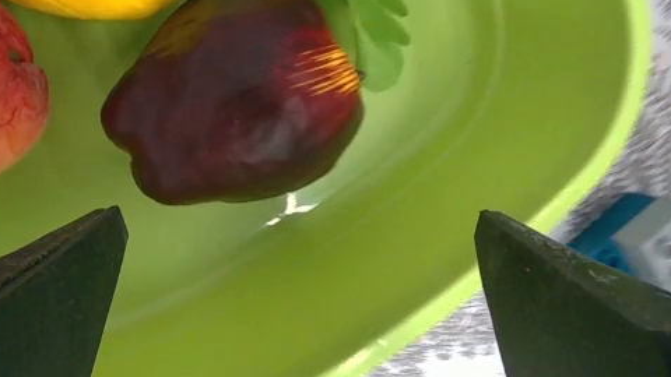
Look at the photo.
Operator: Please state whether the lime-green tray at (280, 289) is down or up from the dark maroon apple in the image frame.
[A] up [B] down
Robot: [B] down
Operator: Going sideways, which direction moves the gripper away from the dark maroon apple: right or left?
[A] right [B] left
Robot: [A] right
